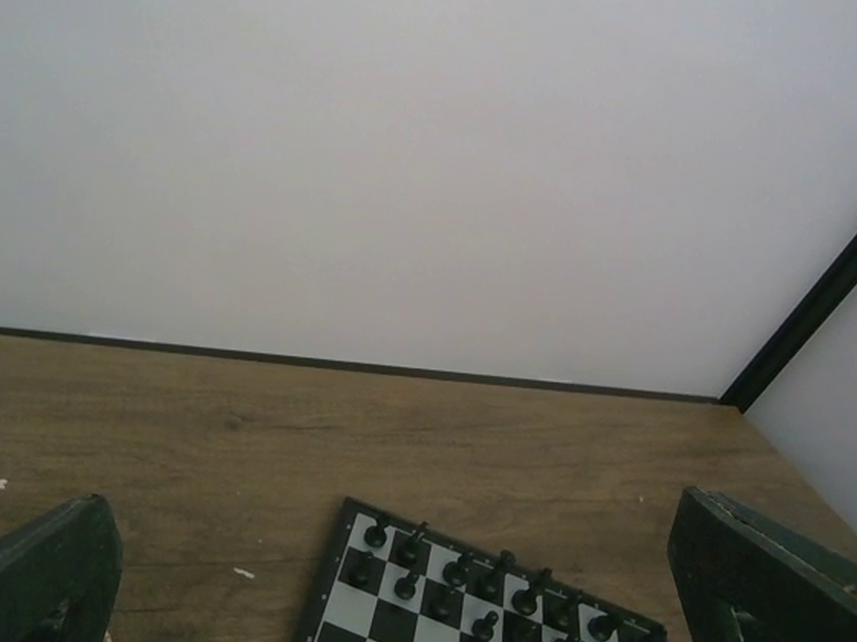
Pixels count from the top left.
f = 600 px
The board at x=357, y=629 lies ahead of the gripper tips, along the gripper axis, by 20.2cm.
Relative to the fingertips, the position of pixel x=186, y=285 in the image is higher.
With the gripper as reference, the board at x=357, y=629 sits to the left.
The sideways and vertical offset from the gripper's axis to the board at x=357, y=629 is 2.4cm to the left and 29.0cm down.
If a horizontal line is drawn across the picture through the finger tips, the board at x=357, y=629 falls below it.
